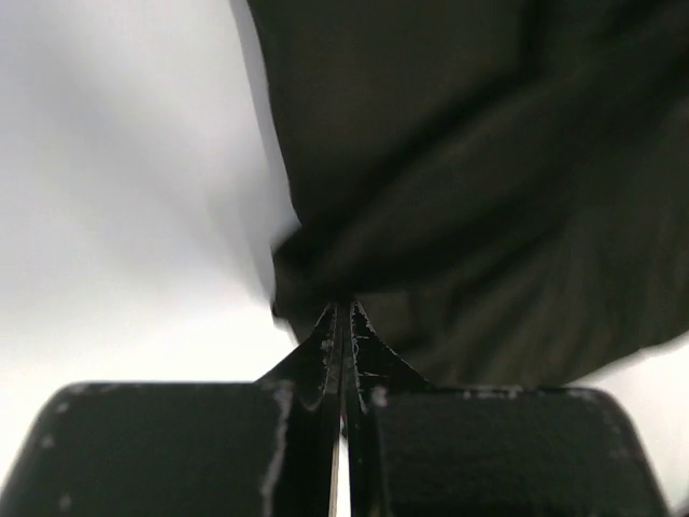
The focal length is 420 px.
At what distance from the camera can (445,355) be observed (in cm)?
20.4

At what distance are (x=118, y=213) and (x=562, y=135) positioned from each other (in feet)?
0.590

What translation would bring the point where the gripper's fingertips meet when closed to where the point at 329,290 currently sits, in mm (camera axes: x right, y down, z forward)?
(-6, -4, 23)

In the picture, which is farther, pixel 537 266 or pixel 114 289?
pixel 537 266

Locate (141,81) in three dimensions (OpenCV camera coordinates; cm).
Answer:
(-6.5, -5.5, 13.0)

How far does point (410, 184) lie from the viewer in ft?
0.542

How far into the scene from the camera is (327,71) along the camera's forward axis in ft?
0.458

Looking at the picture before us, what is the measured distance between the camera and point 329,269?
0.168 metres

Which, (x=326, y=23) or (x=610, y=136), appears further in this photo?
(x=610, y=136)

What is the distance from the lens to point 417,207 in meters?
0.172

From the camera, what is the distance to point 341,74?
14.1 cm

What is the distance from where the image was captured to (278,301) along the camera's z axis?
0.173 meters

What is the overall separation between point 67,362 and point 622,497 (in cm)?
18.0

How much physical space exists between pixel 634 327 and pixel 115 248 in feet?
0.928

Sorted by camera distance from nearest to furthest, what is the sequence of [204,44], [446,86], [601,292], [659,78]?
[204,44], [446,86], [659,78], [601,292]

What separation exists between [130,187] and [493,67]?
13.8 cm

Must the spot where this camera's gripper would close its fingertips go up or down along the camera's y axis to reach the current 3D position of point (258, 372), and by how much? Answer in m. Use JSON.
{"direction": "down", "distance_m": 0.035}

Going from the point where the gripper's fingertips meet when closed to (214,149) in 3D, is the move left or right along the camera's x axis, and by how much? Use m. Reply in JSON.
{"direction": "left", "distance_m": 0.045}

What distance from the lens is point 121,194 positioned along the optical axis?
0.140 metres

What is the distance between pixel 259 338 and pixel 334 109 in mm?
100

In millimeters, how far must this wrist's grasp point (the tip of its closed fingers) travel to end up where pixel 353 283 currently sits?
28

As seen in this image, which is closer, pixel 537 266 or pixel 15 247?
pixel 15 247

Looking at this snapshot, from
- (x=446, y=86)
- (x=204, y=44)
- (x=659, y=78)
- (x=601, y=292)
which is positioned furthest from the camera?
(x=601, y=292)

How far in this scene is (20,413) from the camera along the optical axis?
0.157 m

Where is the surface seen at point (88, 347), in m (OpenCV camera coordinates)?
(-0.099, 0.035, 0.156)

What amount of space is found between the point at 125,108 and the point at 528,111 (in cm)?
14.9

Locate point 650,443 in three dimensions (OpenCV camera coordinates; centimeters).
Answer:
(26.9, 16.8, 36.9)
